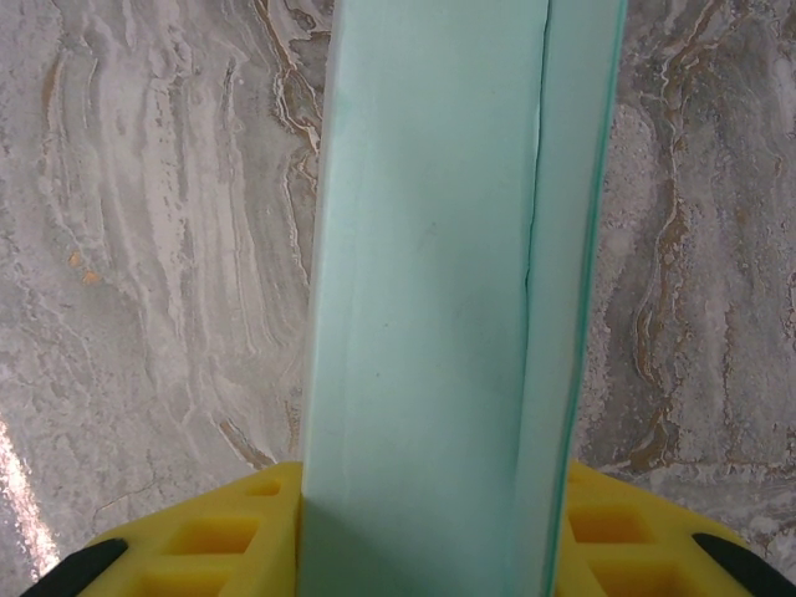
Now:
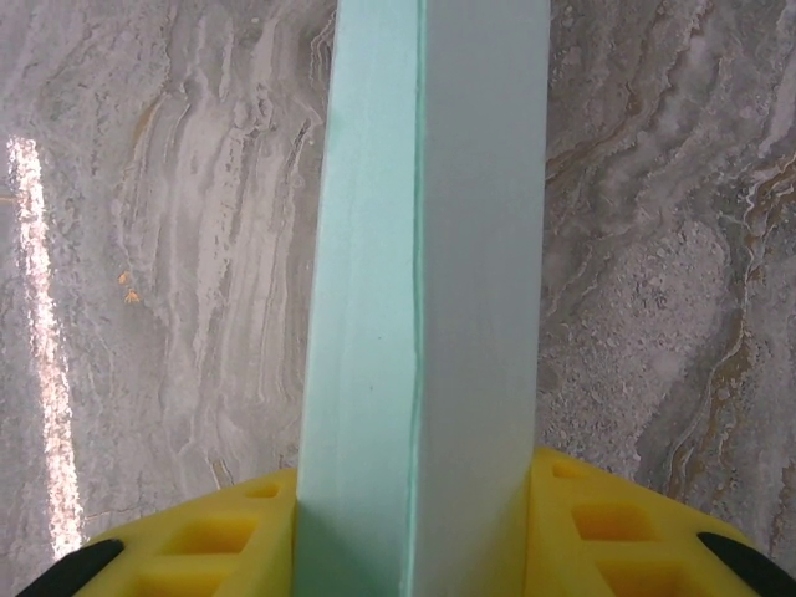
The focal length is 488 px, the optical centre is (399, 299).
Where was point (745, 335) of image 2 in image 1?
[679, 202]
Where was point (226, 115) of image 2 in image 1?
[142, 65]
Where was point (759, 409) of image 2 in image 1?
[699, 266]
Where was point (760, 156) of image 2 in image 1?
[666, 32]
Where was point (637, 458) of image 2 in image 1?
[607, 330]
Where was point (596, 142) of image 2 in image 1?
hidden
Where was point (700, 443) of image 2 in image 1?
[657, 305]
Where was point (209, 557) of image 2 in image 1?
on the gripper
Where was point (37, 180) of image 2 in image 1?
out of view
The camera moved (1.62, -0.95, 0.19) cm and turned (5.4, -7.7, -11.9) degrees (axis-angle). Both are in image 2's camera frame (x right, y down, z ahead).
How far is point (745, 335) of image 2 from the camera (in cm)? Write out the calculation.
In image 1: (679, 202)
Lens distortion: small
With the camera's turn undone = (679, 202) rotated by (-5.4, 7.7, 11.9) degrees = (781, 314)
Shift in x = 781 - 745 = 36 px
Pixels from centre = 781 - 399 = 382 px
Depth = (focal length · move right - pixels from centre · move ahead) / shift = (488 · 1.62 - 382 · 0.19) / 36 = (790.56 - 72.58) / 36 = 717.98 / 36 = 19.9 cm
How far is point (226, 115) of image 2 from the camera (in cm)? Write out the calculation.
In image 1: (142, 65)
Lens distortion: small
With the camera's turn undone = (142, 65) rotated by (-5.4, 7.7, 11.9) degrees = (272, 93)
Shift in x = 272 - 226 = 46 px
Pixels from centre = 272 - 399 = -127 px
Depth = (focal length · move right - pixels from centre · move ahead) / shift = (488 · 1.62 - (-127) · 0.19) / 46 = (790.56 - (-24.13)) / 46 = 814.69 / 46 = 17.7 cm
